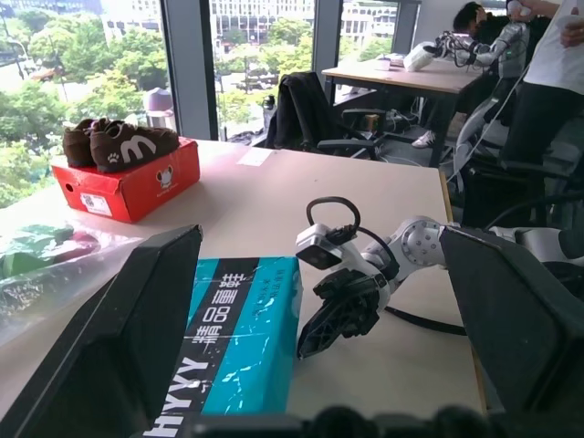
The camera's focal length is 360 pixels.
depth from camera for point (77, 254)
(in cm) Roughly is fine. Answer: Roughly 42 cm from the viewpoint.
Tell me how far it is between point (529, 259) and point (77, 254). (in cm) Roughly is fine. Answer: ~46 cm
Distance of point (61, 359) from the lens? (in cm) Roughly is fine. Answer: It's roughly 6 cm from the lens.
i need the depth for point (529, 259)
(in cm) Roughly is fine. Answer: Depth: 7 cm.
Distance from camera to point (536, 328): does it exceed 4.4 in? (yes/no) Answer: No
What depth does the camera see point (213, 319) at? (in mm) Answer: The camera is 290 mm from point (213, 319).
